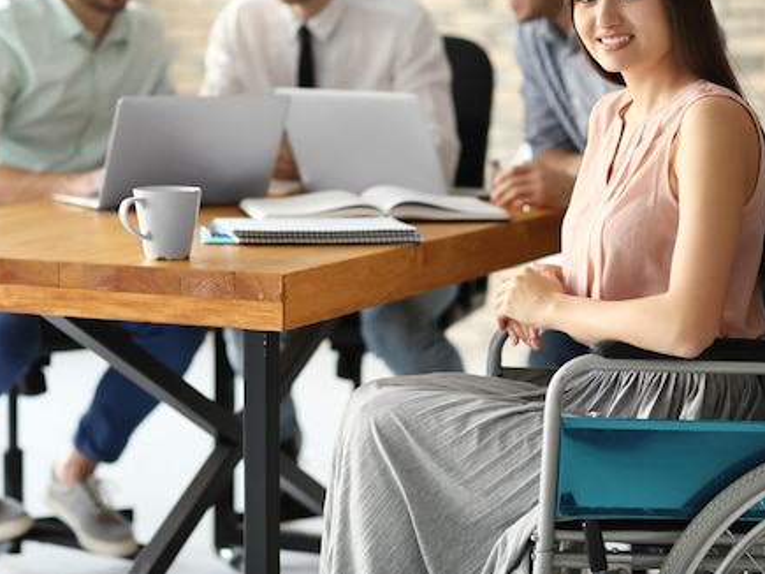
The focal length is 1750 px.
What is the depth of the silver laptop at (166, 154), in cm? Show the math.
Edge pixels: (70, 197), (264, 195)
Physical size ~ 31.4 cm
Size in pixels = sqrt((264 - 70)**2 + (197 - 195)**2) = 194 px
Depth = focal length * physical size / size in pixels = 1750 * 31.4 / 194 = 283.2 cm
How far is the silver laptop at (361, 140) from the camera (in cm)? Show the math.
Edge pixels: (287, 139), (439, 144)
Physical size ~ 26.2 cm
Size in pixels = sqrt((439 - 287)**2 + (144 - 139)**2) = 152 px
Depth = focal length * physical size / size in pixels = 1750 * 26.2 / 152 = 301.6 cm
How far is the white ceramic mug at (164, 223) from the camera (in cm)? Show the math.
Edge pixels: (118, 218), (198, 218)
Physical size ~ 10.4 cm
Size in pixels = 198 - 118 = 80 px
Depth = focal length * physical size / size in pixels = 1750 * 10.4 / 80 = 227.5 cm
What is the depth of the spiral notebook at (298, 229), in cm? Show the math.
Edge pixels: (201, 230), (417, 230)
Physical size ~ 30.3 cm
Size in pixels = 417 - 201 = 216 px
Depth = focal length * physical size / size in pixels = 1750 * 30.3 / 216 = 245.5 cm
